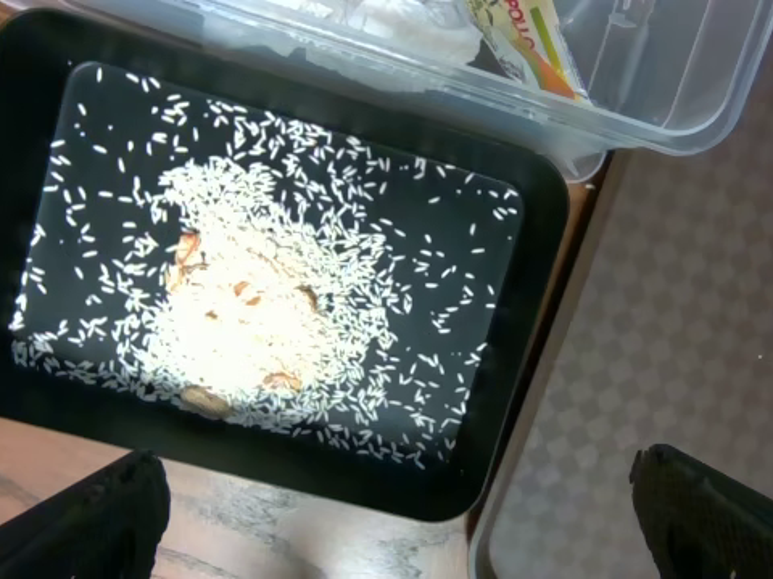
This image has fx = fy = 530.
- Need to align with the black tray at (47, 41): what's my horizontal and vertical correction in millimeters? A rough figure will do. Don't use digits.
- One hundred sixty-four millimetres to the left and seventy-one millimetres up.
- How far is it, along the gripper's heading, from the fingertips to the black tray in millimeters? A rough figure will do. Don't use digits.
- One hundred ninety-nine millimetres.
